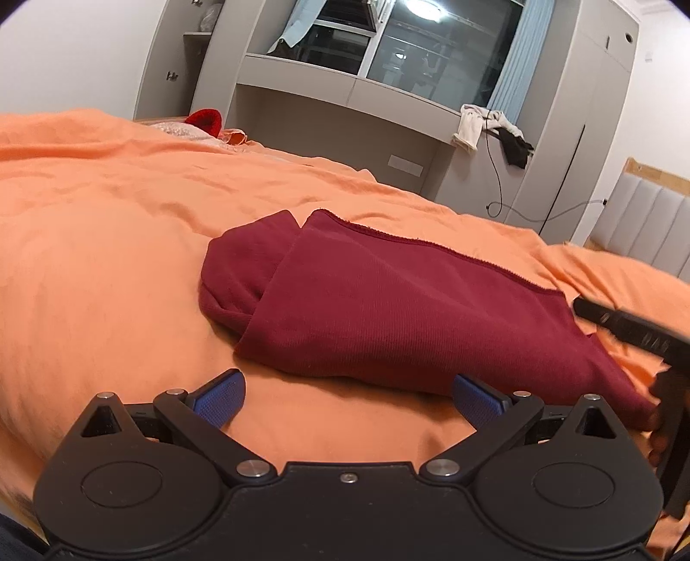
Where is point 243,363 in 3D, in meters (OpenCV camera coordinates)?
(-0.057, 0.035, 0.164)

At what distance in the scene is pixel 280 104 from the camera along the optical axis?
204.3 cm

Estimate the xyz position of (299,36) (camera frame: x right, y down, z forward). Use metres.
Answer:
(-0.333, -1.693, 1.556)

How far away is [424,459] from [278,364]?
0.091m

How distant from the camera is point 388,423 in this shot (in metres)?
0.163

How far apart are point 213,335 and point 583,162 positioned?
232.6 cm

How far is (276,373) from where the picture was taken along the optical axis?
0.168 m

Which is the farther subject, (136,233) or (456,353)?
(136,233)

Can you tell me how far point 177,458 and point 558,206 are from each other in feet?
7.490

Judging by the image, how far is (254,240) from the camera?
22.4 cm

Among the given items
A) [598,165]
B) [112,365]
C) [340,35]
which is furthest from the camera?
[340,35]

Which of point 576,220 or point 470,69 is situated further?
point 470,69

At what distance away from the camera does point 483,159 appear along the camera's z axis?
1675 millimetres

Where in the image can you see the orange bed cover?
(108, 259)

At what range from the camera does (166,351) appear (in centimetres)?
13.4

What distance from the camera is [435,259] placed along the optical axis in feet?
1.219

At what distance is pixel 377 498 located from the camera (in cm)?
5.5

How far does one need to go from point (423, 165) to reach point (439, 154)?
8.24 inches
